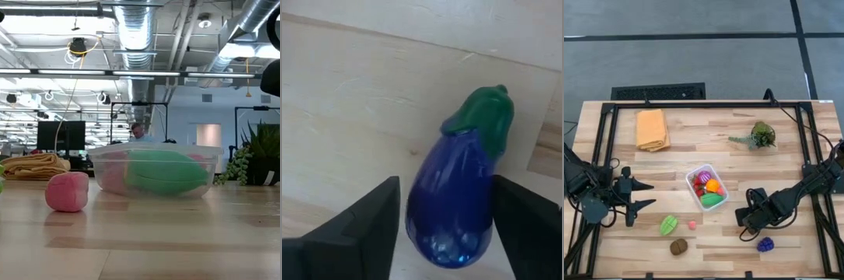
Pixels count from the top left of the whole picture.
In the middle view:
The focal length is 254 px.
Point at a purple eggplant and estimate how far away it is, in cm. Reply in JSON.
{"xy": [461, 197], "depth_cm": 9.1}
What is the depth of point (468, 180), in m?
0.091
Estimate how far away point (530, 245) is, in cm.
7.3
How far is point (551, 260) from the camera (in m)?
0.063
